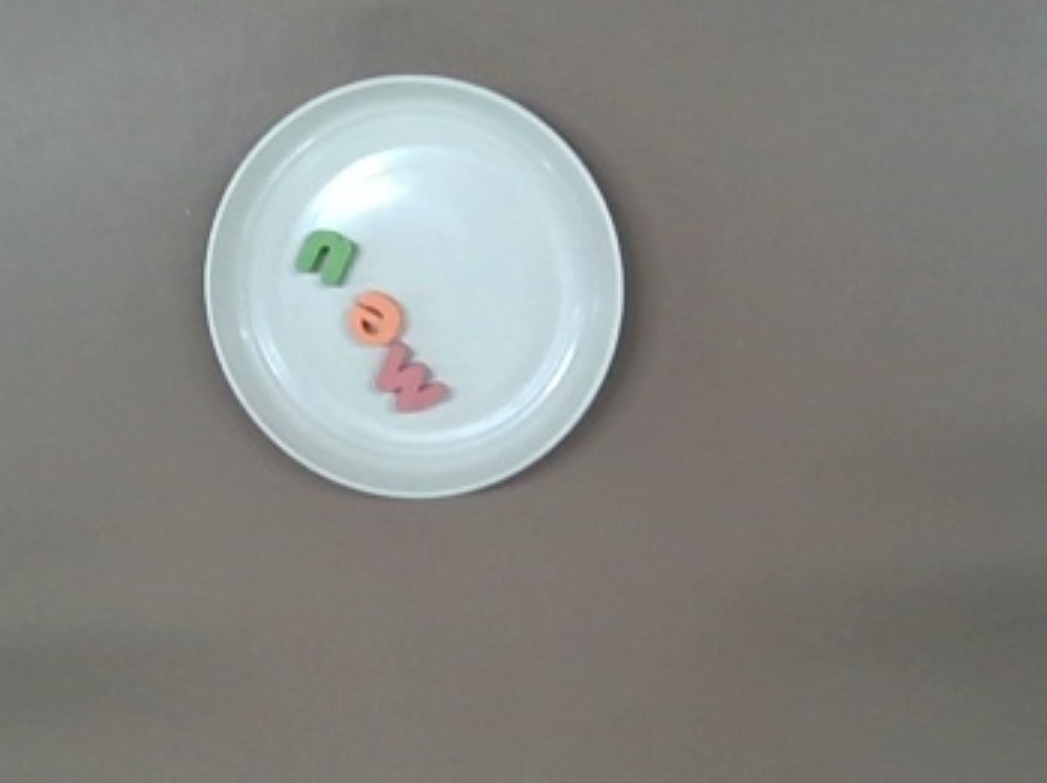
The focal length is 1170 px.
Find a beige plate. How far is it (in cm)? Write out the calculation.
Pixel: (505, 202)
Edges: (415, 76), (415, 499)
Span in pixels = 499 - 76 = 423 px
Real span ≈ 20.0 cm
Distance = focal length * real span / span in pixels = 1170 * 20.0 / 423 = 55.3 cm
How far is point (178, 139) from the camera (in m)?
0.568
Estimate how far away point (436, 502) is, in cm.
59.2
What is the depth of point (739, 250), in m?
0.553
